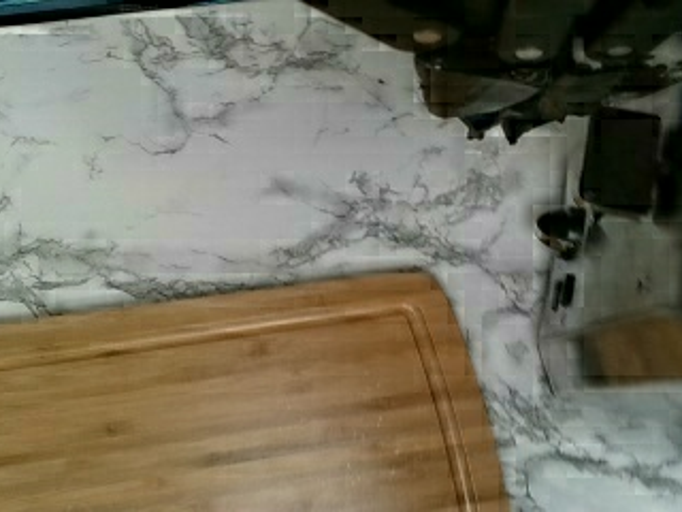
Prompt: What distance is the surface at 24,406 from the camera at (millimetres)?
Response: 349 millimetres.

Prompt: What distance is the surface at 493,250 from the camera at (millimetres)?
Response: 383 millimetres.

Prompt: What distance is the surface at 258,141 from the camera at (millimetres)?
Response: 400 millimetres.

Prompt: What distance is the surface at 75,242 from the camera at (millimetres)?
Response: 387 millimetres.

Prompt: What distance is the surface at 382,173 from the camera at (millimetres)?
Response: 395 millimetres.

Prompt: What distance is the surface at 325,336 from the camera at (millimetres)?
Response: 355 millimetres.

